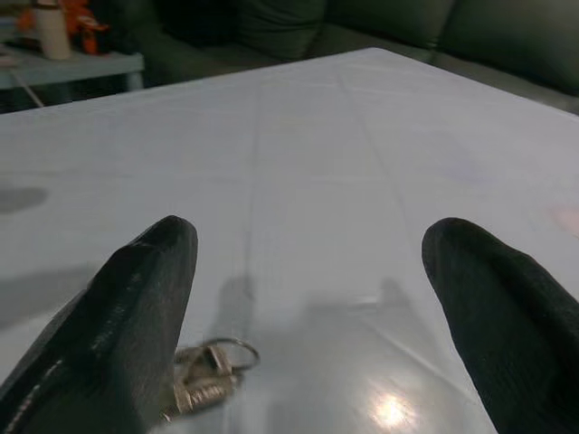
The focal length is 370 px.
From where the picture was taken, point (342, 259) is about 21 cm away.
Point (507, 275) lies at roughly 7 cm from the camera.
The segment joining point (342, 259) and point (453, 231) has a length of 11 cm.
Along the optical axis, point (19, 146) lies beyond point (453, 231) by 14 cm.
